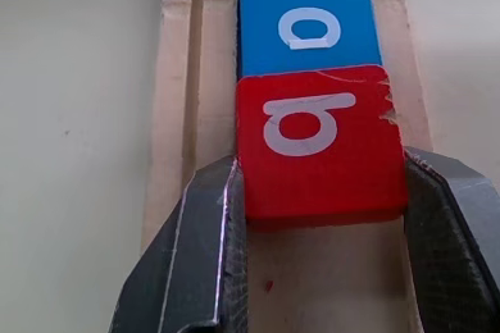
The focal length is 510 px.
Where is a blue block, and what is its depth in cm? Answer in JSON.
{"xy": [303, 24], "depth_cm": 11.0}
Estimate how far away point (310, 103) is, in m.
0.100
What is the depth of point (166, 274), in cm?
6.4
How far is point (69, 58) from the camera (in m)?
0.122
